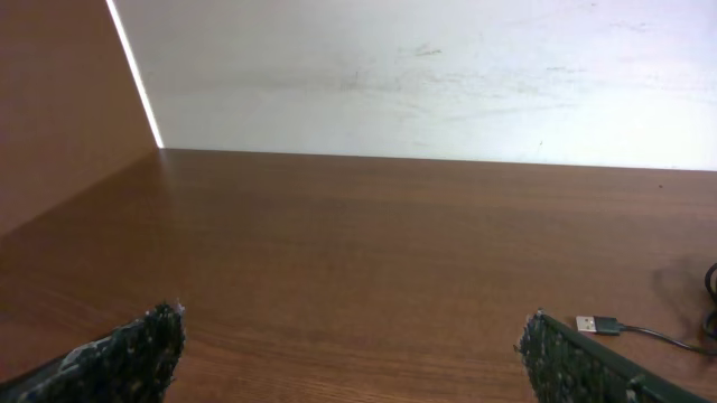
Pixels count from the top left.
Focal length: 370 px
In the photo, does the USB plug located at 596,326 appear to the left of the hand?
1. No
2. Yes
1. No
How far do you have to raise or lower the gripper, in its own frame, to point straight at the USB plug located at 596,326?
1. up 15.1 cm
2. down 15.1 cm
2. down 15.1 cm
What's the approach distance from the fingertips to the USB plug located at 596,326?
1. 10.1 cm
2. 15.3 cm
2. 15.3 cm
